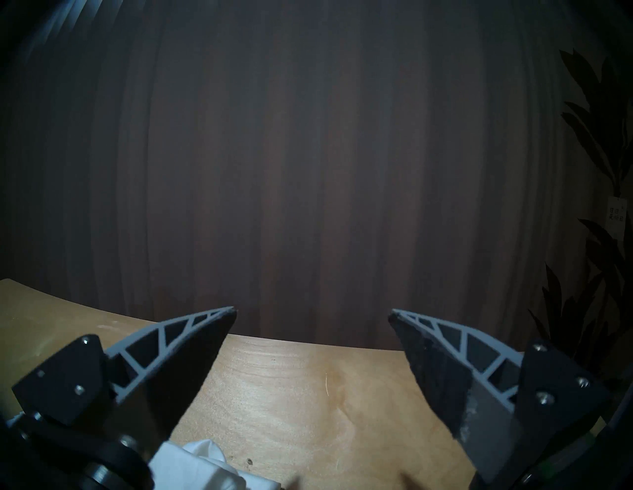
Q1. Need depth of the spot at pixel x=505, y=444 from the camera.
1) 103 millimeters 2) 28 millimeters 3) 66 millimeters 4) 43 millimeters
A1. 4)

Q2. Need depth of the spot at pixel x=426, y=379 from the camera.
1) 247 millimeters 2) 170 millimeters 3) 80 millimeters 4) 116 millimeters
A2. 3)

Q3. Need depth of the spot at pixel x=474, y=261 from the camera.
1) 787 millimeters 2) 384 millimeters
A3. 1)

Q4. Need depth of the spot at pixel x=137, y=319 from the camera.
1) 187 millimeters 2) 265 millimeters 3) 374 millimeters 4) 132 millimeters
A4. 3)

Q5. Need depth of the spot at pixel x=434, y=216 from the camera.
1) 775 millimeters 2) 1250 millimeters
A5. 1)

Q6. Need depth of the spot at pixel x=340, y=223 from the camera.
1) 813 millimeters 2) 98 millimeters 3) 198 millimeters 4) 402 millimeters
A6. 1)

